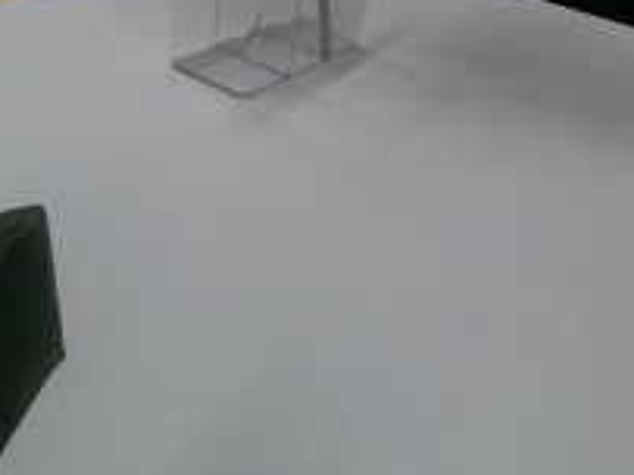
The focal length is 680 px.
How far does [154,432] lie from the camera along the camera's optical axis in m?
0.202

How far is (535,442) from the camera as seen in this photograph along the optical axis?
0.222 metres

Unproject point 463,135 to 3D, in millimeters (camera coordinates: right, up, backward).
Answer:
(82, 57, -377)

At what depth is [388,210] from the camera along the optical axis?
0.309 meters

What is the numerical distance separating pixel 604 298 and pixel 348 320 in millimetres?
112

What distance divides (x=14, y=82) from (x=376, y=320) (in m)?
0.231

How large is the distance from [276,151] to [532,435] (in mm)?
177

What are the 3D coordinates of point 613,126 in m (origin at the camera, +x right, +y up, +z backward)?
(0.182, 0.069, -0.416)

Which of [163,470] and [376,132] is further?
[376,132]

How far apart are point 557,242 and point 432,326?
91 mm

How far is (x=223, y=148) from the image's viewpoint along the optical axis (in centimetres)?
32.8

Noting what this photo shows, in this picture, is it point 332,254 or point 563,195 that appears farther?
point 563,195

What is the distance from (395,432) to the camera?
0.711 feet

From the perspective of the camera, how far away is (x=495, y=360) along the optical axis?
24.7 cm

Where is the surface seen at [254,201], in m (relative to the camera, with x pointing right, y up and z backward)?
(-0.028, 0.016, -0.299)

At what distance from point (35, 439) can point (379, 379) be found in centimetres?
10.8

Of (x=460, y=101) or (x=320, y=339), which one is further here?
(x=460, y=101)

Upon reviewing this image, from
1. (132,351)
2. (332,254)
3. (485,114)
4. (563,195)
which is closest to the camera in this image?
(132,351)

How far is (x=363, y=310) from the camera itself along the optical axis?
25.6cm

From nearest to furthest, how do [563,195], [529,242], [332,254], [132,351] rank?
[132,351]
[332,254]
[529,242]
[563,195]

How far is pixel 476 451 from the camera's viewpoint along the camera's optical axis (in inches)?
8.52

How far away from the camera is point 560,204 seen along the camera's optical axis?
0.336m
